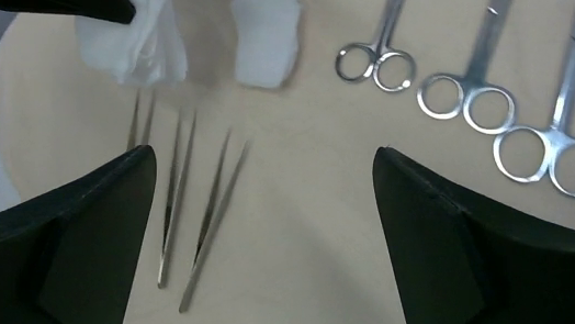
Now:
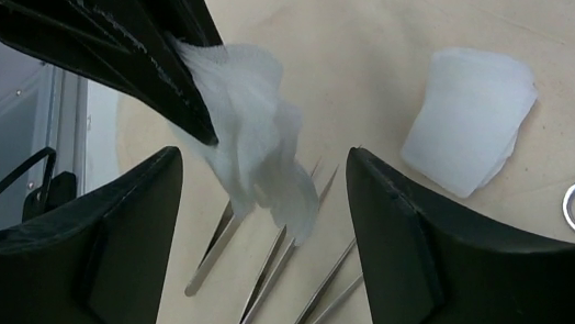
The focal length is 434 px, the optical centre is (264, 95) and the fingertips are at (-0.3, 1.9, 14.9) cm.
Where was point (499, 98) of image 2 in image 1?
[279, 16]
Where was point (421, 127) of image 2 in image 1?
[242, 55]
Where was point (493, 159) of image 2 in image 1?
[286, 56]
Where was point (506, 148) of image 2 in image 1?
[292, 46]
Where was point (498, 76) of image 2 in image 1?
[276, 3]
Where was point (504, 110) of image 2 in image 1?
[284, 23]
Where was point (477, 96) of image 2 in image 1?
[267, 20]
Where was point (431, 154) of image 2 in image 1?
[253, 69]
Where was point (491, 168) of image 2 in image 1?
[287, 62]
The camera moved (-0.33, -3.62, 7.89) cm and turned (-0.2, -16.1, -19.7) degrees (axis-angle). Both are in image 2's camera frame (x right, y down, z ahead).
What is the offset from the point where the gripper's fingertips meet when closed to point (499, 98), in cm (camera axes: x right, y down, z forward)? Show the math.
In image 1: (279, 16)
Lens distortion: small
Corrected for the turn = (279, 16) rotated by (0.2, 16.1, 19.7) degrees = (432, 42)
Disparity in x = 432 - 499 = -67 px
Pixels from centre = 432 - 264 = 168 px
Depth = (focal length · move right - pixels from centre · move ahead) / disparity = (434 · (-0.33) - 168 · 7.89) / (-67) = (-143.22 - 1325.52) / (-67) = -1468.74 / (-67) = 21.9 cm
Right of the camera = (x - centre x) · depth / focal length = (499 - 264) · 21.9 / 434 = 11.9 cm
Down from the camera = (y - centre y) · depth / focal length = (98 - 95) · 21.9 / 434 = 0.2 cm
Offset = (right, down, depth) - fingertips = (11.9, 0.2, 21.9) - (-0.3, 1.9, 14.9) = (12.2, -1.7, 7.0) cm
Between the fingers? no
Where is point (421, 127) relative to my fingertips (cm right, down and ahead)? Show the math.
In image 1: (242, 55)
Lens distortion: small
Corrected for the turn = (242, 55) rotated by (0.2, 16.1, 19.7) degrees = (379, 68)
Disparity in y = 68 - 127 = -59 px
Pixels from centre = 68 - 95 = -27 px
Depth = (focal length · move down - pixels from centre · move ahead) / disparity = (434 · (-3.62) - (-27) · 7.89) / (-59) = (-1571.08 - (-213.03)) / (-59) = -1358.05 / (-59) = 23.0 cm
Right of the camera = (x - centre x) · depth / focal length = (421 - 264) · 23.0 / 434 = 8.3 cm
Down from the camera = (y - centre y) · depth / focal length = (127 - 95) · 23.0 / 434 = 1.7 cm
Offset = (right, down, depth) - fingertips = (8.3, 1.7, 23.0) - (-0.3, 1.9, 14.9) = (8.6, -0.2, 8.1) cm
Between the fingers? no
